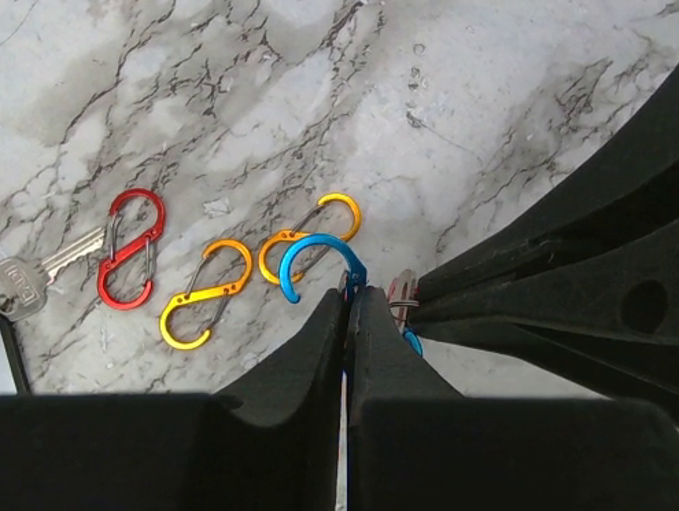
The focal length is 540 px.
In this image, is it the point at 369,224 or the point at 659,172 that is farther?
the point at 369,224

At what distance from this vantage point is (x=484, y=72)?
0.26 metres

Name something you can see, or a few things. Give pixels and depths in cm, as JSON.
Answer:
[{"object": "blue S-shaped clip", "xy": [318, 256], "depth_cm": 24.1}, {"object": "red clip", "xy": [130, 246], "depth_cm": 23.1}]

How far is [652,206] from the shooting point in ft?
0.28

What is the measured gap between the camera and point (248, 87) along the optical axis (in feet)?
0.80

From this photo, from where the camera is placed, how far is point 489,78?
25.5 cm

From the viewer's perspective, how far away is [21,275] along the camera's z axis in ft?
0.76

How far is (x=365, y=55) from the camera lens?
250mm

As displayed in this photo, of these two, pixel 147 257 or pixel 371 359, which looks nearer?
pixel 371 359

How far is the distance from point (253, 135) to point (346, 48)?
0.06 metres

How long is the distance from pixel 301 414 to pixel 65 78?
0.742 feet

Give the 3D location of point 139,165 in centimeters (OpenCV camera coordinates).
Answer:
(-8.6, -3.9, 23.8)

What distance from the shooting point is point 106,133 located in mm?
237

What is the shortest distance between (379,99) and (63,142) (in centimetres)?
13.9

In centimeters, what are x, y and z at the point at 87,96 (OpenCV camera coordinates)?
(-10.9, -6.9, 23.7)

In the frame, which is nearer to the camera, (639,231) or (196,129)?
(639,231)

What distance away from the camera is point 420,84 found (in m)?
0.25

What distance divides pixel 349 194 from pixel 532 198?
9.0 cm
